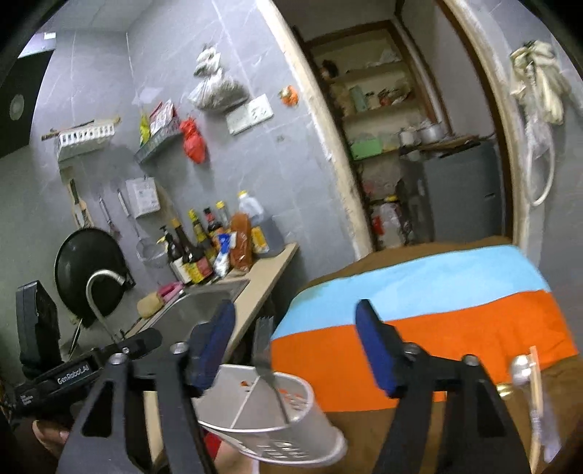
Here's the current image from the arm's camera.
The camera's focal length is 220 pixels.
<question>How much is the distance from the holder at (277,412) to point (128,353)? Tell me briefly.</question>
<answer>About 6.1 inches apart.</answer>
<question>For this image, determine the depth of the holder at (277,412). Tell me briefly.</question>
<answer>7.3 inches.</answer>
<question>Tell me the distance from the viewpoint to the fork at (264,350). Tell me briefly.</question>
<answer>Roughly 7.5 inches from the viewpoint.</answer>
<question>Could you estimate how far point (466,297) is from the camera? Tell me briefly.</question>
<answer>Depth: 11.3 inches.</answer>
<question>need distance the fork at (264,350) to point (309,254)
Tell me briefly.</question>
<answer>They're about 26.5 inches apart.</answer>
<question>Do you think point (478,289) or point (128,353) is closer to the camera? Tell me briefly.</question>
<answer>Point (128,353) is closer.</answer>
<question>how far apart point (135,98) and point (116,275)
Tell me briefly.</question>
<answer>Somewhere around 36.8 inches.</answer>
